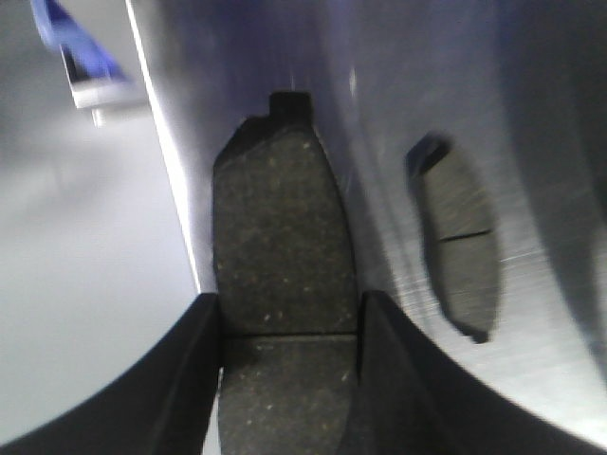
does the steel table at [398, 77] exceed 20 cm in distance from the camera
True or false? True.
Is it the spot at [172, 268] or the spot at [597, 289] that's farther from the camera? spot at [172, 268]
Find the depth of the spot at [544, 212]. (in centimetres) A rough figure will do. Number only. 28
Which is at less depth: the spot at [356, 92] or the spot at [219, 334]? spot at [219, 334]
